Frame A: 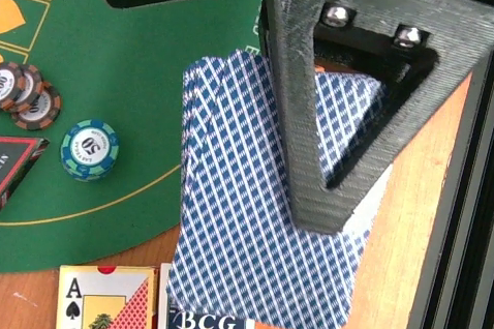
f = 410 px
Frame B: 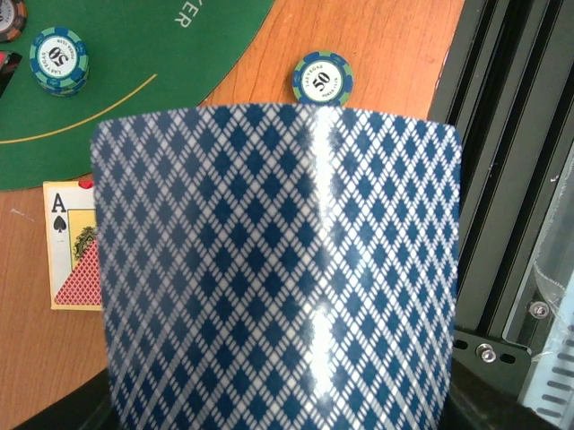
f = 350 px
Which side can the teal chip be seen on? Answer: left
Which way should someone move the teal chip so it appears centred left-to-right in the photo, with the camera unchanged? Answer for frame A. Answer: right
